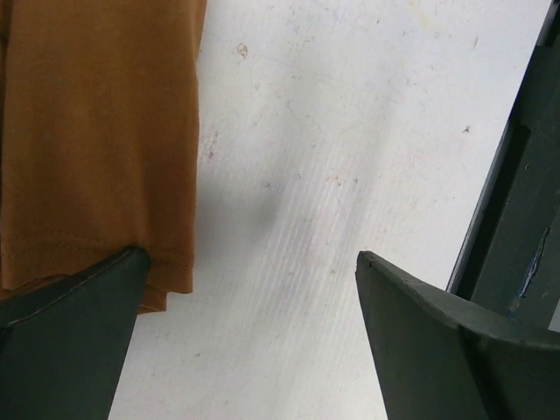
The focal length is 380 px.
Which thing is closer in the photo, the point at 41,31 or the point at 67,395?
the point at 67,395

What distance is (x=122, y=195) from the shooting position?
134 millimetres

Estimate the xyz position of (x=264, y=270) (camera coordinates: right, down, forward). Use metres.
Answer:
(-0.008, 0.030, 0.189)

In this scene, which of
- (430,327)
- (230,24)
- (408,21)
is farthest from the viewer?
(408,21)

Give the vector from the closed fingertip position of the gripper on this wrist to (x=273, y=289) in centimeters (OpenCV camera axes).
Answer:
(0.9, 2.2, 4.6)

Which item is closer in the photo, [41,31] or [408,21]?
[41,31]

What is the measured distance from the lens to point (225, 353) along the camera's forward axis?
0.620 ft

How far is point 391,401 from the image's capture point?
0.361ft

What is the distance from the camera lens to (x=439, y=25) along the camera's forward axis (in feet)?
0.69

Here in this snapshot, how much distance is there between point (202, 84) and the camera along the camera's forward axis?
0.15 metres

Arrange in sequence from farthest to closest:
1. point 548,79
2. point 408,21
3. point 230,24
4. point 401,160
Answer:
point 548,79, point 401,160, point 408,21, point 230,24

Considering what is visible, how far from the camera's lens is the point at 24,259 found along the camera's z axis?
0.12 metres

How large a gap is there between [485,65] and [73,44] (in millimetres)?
227

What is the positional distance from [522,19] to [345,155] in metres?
0.15

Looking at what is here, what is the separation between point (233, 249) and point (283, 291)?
0.131 ft

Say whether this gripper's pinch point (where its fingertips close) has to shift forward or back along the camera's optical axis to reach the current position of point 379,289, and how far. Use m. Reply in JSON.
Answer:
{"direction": "back", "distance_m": 0.028}

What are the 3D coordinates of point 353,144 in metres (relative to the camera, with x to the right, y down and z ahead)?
(0.038, -0.034, 0.199)

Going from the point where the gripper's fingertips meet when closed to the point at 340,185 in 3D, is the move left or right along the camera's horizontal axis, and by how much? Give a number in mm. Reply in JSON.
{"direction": "right", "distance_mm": 44}

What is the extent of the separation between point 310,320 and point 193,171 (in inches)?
4.55

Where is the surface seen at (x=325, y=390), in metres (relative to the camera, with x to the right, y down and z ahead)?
(0.028, 0.111, 0.233)

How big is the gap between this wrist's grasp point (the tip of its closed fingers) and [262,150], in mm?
52

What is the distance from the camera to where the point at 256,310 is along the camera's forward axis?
0.631ft

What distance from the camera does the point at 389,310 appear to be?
0.11 metres

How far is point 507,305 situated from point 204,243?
27.2 centimetres

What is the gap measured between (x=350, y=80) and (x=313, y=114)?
27 millimetres

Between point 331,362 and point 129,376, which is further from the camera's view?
point 331,362

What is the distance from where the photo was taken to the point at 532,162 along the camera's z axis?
11.33 inches
